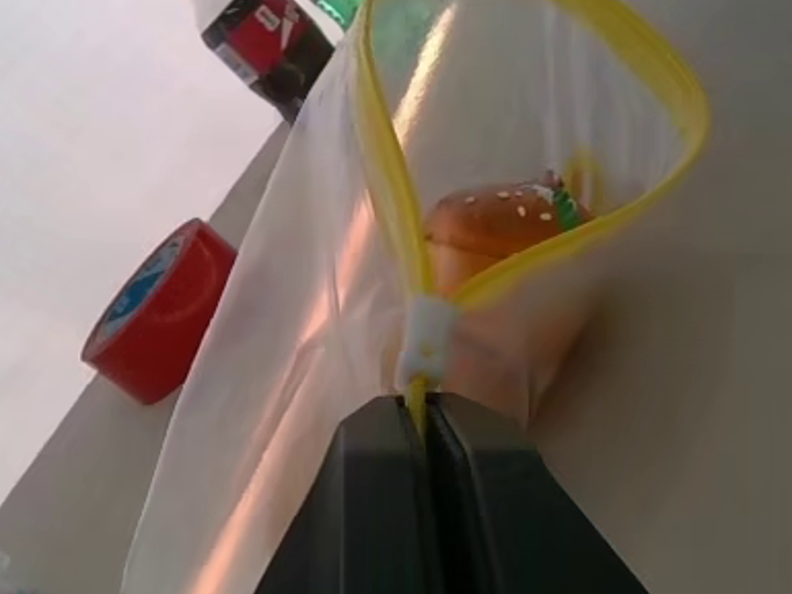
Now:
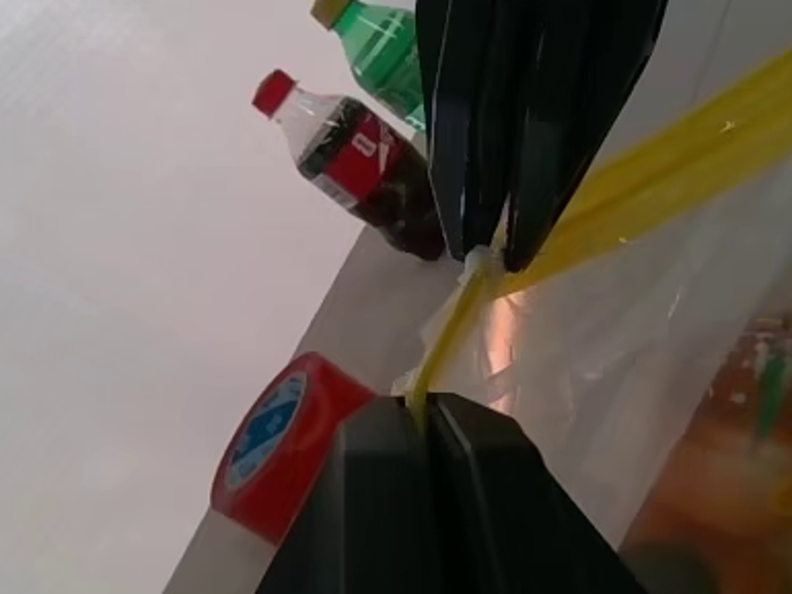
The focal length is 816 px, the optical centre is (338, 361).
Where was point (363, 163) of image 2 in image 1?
[265, 37]
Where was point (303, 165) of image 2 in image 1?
[206, 33]
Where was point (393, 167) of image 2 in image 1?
[296, 45]
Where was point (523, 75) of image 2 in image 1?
moved
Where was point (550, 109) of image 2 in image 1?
moved
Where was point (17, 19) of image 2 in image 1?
out of view
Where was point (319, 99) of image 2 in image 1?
out of view
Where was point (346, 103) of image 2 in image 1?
out of view
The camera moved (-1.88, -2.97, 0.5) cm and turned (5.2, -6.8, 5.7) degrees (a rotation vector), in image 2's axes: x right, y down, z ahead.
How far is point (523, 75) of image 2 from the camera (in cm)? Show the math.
Match in image 1: it moved, so can't triangulate
Depth by eye ≈ 11.0 cm
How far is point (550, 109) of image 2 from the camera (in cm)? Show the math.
Match in image 1: it moved, so can't triangulate
Depth by eye ≈ 11.0 cm
